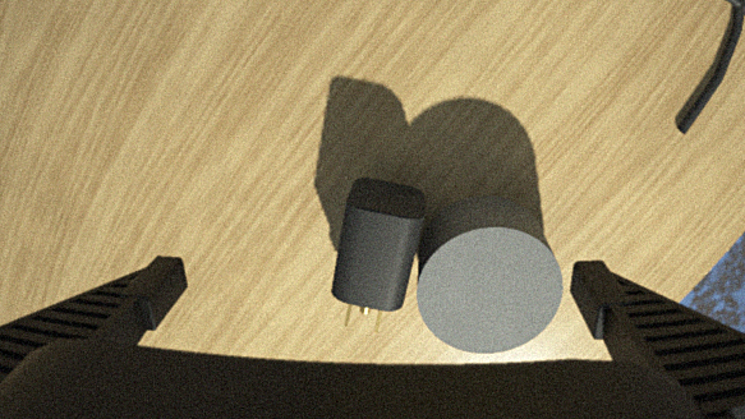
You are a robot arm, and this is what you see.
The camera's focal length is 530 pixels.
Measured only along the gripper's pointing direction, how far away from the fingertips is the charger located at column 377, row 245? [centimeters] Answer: 6.0 centimeters
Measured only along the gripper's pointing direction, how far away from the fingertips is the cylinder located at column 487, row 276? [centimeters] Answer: 6.0 centimeters
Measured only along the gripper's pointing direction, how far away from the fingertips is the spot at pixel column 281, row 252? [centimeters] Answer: 9.6 centimeters
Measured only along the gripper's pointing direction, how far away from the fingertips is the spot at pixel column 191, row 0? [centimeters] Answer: 9.8 centimeters
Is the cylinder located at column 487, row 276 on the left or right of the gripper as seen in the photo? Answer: Right
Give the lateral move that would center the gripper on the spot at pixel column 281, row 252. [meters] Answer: 0.050 meters left
